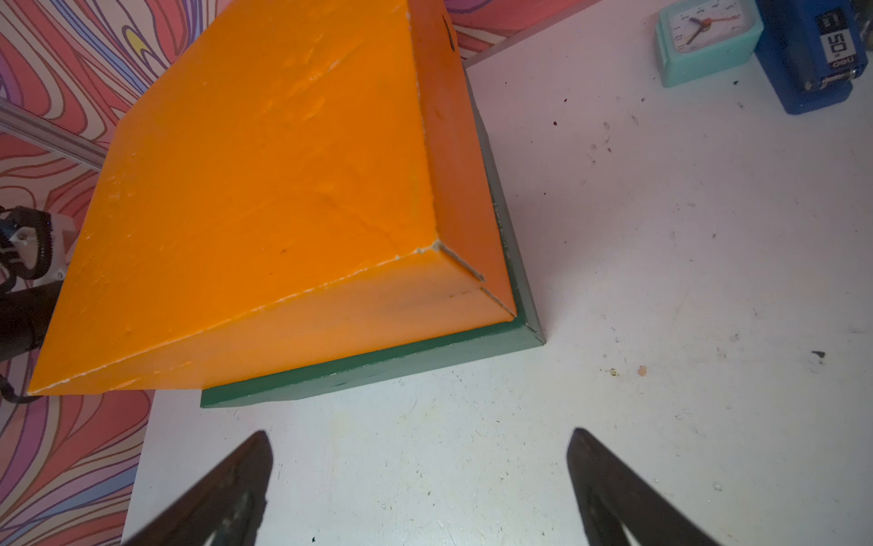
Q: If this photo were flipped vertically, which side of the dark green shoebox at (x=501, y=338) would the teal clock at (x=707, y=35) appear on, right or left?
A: right
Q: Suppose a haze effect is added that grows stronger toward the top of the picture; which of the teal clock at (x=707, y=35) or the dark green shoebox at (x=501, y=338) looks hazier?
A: the teal clock
